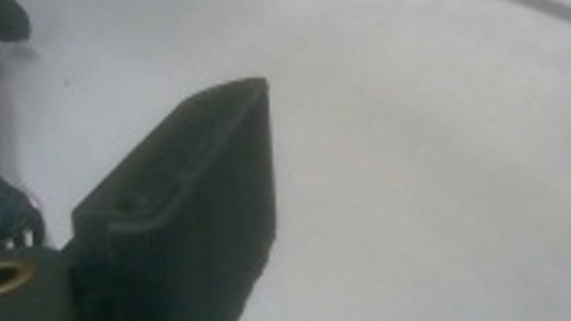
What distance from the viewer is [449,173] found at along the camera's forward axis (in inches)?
8.83

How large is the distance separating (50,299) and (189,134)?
2.5 centimetres

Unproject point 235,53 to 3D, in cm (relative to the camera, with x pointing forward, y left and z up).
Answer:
(30.1, 2.0, 4.5)

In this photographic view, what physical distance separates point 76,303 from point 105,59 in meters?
0.269

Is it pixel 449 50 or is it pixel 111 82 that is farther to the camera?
pixel 111 82

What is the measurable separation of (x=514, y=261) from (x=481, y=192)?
1.03 inches

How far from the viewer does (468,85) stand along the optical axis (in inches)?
9.61

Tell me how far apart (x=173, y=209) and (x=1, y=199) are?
0.235 metres

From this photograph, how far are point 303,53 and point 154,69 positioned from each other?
0.067 meters

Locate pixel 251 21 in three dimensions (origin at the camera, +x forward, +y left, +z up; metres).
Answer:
(0.311, 0.014, 0.061)

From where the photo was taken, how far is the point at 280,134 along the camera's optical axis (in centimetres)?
26.2

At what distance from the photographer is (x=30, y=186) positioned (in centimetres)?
29.1

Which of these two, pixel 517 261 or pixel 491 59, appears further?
pixel 491 59

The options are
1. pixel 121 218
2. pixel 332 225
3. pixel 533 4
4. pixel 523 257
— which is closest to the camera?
pixel 121 218

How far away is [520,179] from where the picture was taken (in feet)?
0.698

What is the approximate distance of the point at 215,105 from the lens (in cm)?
9.3

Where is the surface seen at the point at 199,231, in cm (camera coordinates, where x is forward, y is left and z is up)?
(7.8, 0.8, -0.7)

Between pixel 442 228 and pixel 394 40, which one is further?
pixel 394 40

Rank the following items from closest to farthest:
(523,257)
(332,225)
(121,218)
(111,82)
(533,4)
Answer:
(121,218) < (523,257) < (332,225) < (533,4) < (111,82)

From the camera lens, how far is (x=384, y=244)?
0.713ft

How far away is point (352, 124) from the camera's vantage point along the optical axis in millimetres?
252

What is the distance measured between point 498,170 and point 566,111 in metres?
0.032

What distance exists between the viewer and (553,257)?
19.3cm
